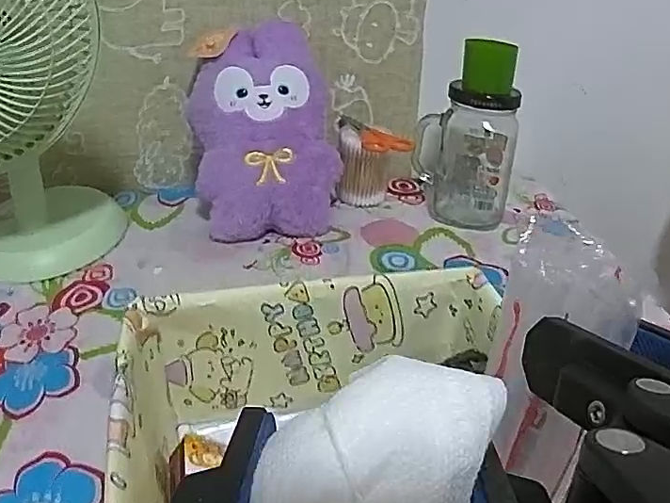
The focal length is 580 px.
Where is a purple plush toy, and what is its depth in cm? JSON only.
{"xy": [269, 171], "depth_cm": 51.1}
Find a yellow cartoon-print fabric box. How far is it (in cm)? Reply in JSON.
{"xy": [197, 358], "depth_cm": 29.9}
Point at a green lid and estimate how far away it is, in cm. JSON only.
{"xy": [489, 60], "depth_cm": 50.0}
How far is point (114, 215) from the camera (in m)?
0.532
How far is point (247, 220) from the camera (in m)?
0.519
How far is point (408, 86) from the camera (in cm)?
63.6
